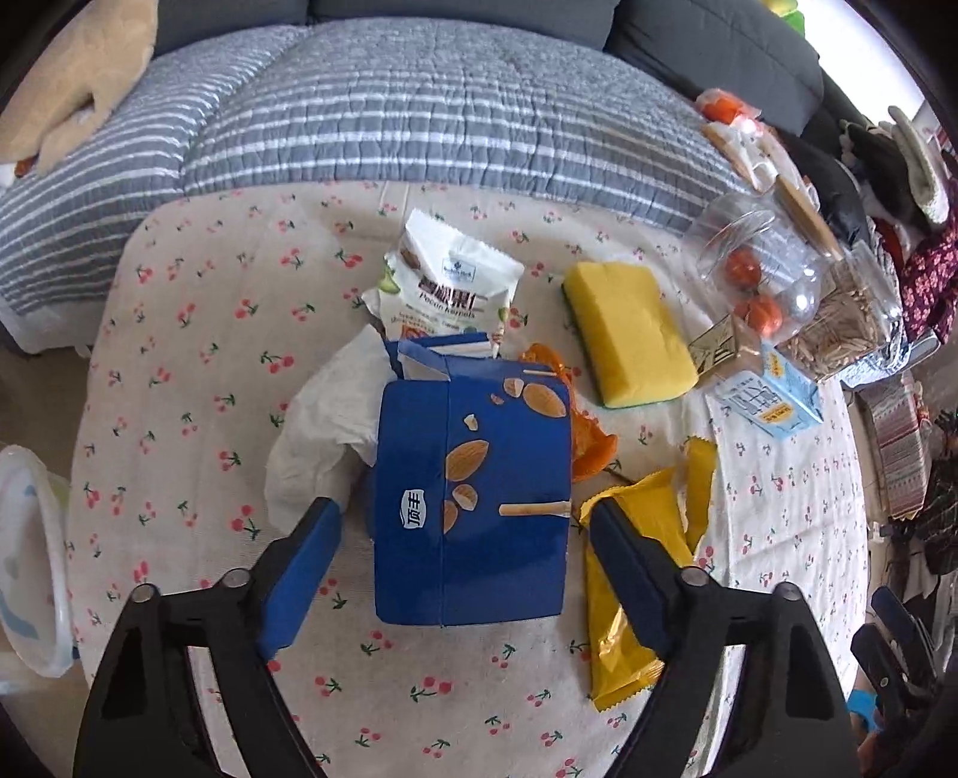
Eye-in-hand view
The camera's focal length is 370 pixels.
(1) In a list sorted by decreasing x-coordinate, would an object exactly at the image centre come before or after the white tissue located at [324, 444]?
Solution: Before
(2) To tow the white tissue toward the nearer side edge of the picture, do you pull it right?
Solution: No
